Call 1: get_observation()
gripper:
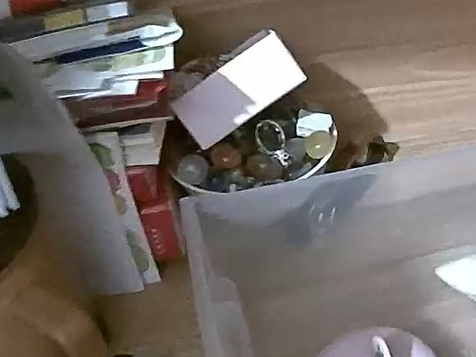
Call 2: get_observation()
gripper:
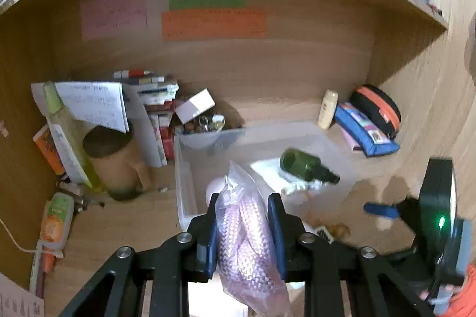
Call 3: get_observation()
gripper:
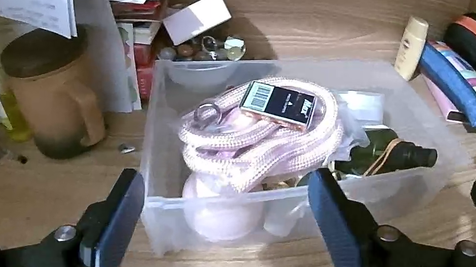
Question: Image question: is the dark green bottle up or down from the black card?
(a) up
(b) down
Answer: (b)

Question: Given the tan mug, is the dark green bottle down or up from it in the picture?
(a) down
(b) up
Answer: (a)

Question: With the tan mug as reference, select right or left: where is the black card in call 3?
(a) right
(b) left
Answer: (a)

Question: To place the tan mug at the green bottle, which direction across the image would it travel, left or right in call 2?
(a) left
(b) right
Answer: (b)

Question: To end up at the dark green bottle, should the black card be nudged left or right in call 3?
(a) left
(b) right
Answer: (b)

